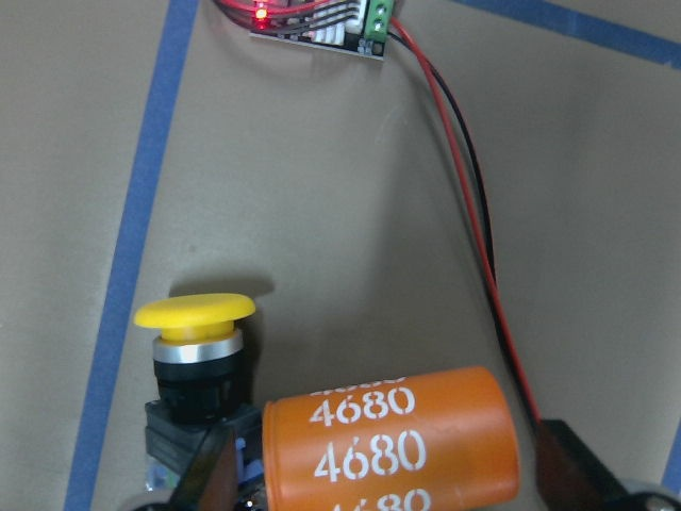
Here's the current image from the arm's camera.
What tool-frame translation puts the tip on the yellow button?
=> 2.3 inches to the left, then 1.5 inches up, then 0.2 inches back.
The gripper tips — how far from the plain orange cylinder?
=> 0.6 inches.
